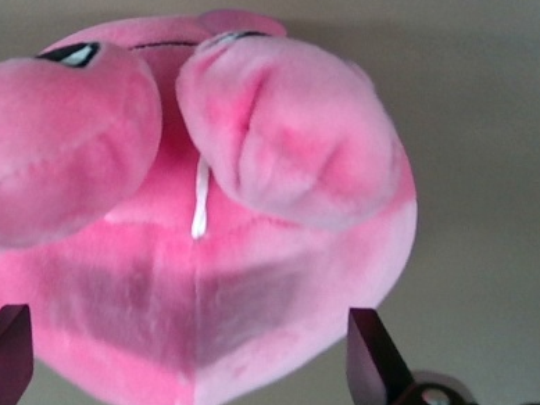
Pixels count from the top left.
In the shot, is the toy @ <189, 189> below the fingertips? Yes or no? no
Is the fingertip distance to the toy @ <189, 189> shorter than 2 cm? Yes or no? no
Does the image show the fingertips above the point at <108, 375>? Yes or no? yes
